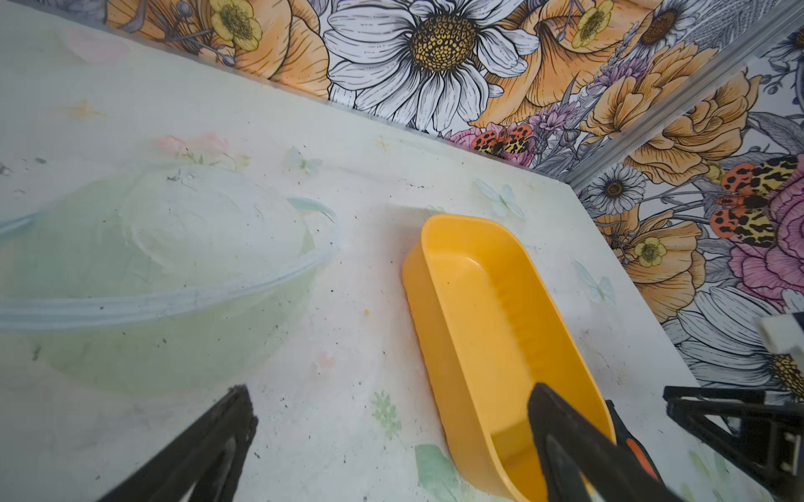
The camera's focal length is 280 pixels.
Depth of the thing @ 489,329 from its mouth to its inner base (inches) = 2.4
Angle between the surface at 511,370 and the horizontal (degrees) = 1
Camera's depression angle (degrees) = 46
